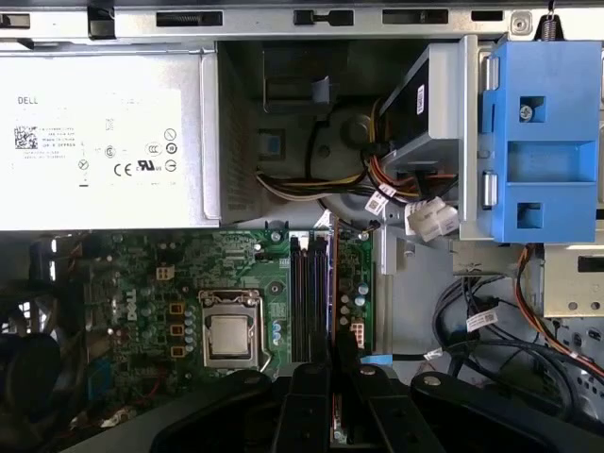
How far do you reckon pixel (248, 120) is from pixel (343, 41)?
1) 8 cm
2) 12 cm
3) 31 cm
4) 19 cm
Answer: 2
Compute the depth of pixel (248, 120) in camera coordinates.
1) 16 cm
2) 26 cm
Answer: 2
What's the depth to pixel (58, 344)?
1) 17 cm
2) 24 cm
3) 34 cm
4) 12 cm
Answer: 2
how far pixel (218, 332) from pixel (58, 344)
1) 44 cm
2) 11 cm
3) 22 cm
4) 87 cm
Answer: 2
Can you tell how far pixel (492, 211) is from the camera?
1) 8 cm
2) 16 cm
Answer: 2
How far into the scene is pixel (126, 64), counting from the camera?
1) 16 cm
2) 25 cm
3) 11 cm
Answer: 1
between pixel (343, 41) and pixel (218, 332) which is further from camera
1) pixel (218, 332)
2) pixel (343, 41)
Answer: 1
